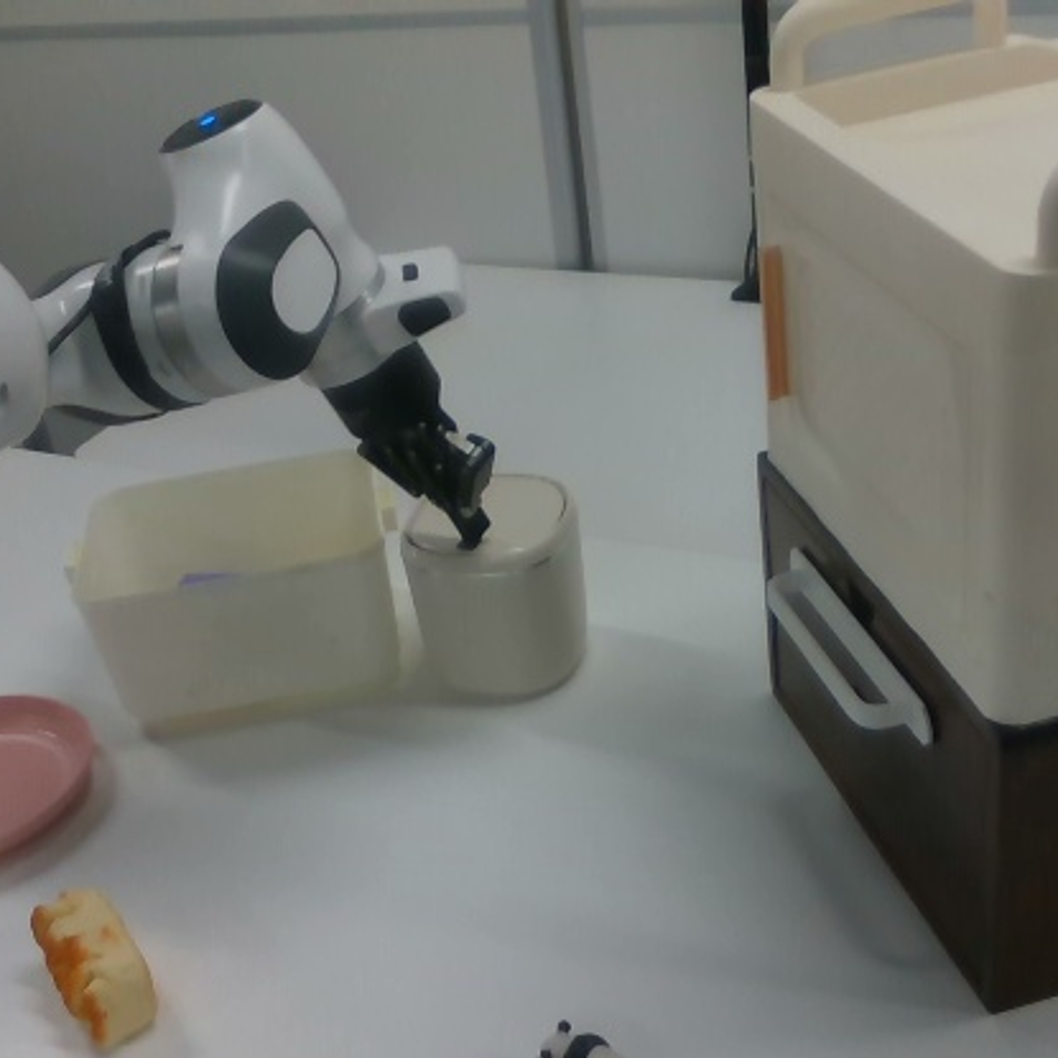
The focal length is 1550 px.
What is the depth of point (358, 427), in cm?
105.1
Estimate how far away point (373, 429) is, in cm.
104.8
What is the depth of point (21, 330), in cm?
70.9
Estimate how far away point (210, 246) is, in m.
0.88
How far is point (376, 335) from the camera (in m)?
1.00
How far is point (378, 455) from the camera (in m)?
1.13
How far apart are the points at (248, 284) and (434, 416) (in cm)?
20.9
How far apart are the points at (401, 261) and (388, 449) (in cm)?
13.7
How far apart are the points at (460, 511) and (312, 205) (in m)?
0.27
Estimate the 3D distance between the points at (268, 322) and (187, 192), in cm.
9.7
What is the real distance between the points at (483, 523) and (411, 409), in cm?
13.1
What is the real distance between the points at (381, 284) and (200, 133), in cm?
14.8
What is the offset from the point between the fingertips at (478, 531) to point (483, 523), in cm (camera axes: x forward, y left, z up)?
-1.5, -0.4, 0.5
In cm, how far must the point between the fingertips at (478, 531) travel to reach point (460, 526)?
2.0
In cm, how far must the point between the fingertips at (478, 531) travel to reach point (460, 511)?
3.2
